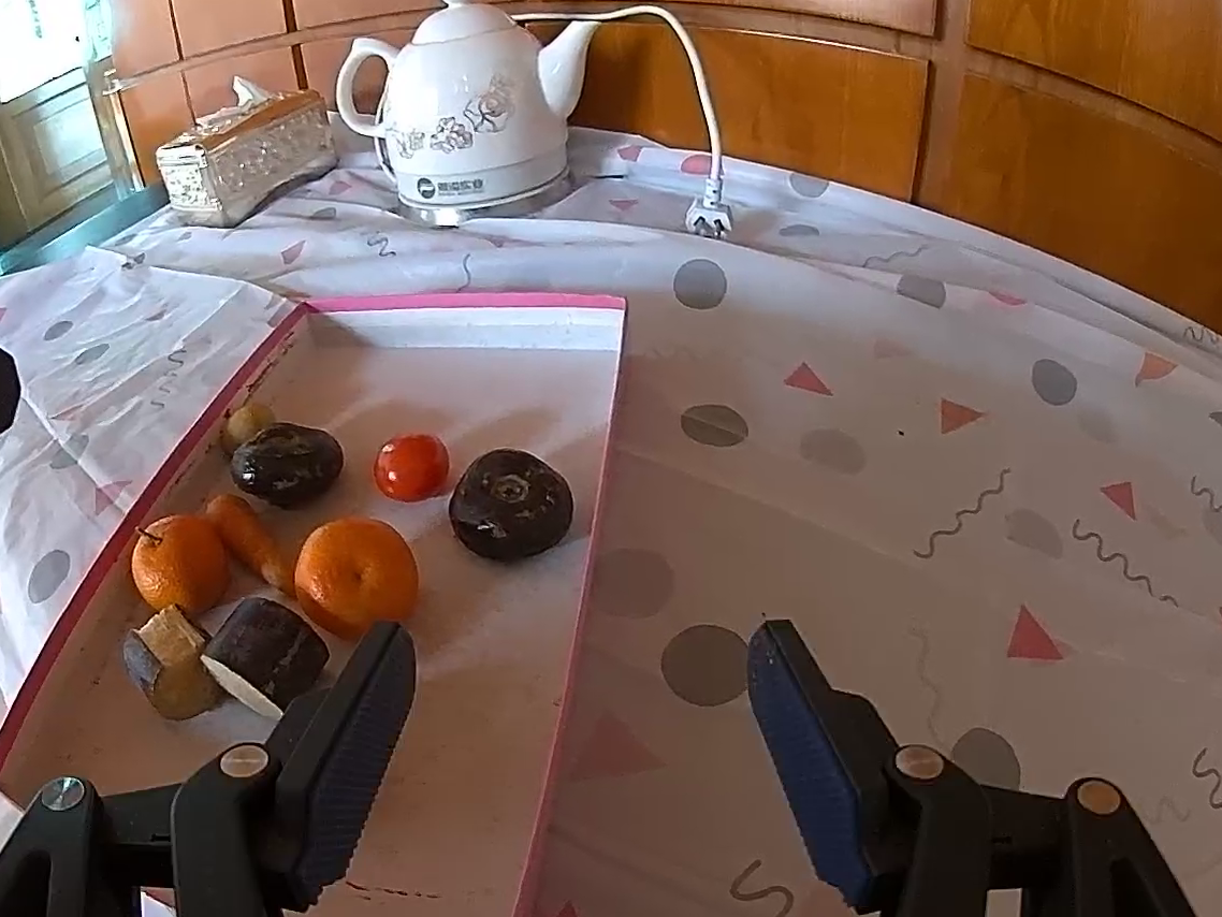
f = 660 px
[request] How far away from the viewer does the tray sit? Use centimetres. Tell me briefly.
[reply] About 14.5 cm.
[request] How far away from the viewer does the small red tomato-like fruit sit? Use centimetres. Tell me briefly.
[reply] About 24.9 cm.
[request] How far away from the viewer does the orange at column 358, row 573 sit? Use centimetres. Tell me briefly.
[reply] About 19.8 cm.
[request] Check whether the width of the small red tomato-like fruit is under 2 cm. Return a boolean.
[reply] False
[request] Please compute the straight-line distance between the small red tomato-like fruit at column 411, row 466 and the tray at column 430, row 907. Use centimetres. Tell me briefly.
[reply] Estimated: 15.9 cm.
